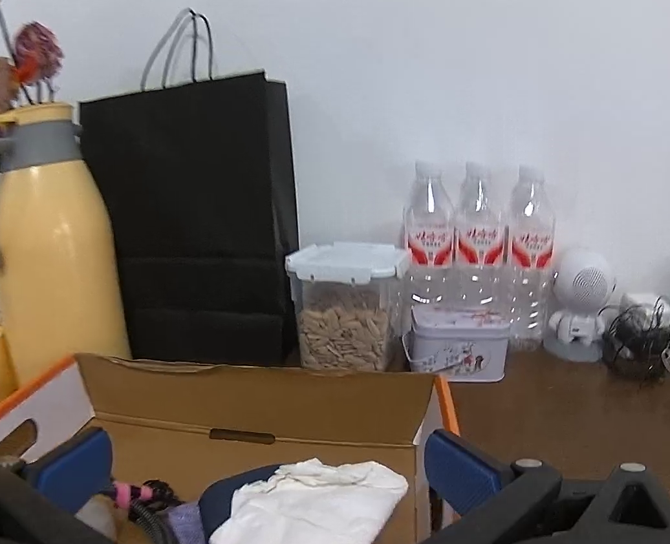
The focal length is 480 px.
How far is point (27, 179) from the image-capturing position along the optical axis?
39.3 cm

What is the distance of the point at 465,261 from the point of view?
21.94 inches

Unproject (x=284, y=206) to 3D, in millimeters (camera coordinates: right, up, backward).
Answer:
(-55, 74, -536)

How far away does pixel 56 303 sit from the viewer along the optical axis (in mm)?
414

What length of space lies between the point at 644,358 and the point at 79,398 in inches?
25.40

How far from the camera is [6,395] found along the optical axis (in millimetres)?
431

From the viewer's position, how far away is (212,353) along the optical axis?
54.8 cm

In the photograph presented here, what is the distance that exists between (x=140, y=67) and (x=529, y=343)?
637 millimetres

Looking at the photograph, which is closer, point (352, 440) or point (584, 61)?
point (352, 440)

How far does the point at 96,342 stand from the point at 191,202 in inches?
7.33

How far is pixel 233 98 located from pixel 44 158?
0.20m

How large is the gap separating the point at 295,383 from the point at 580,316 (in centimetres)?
39.5

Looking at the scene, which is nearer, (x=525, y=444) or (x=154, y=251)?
(x=525, y=444)

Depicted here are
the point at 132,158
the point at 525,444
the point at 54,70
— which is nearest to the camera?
the point at 525,444

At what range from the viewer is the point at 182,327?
0.55 m

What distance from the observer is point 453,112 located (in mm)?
567

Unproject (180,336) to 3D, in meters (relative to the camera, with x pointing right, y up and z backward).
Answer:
(-0.184, -0.076, -0.552)

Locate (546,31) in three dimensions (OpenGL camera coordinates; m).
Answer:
(0.281, 0.313, -0.525)

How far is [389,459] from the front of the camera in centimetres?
36.5

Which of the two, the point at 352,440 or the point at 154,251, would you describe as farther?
the point at 154,251

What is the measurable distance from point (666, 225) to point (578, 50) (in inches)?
10.37

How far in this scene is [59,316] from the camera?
416 millimetres

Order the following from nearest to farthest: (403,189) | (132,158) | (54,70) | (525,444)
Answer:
(525,444), (54,70), (132,158), (403,189)
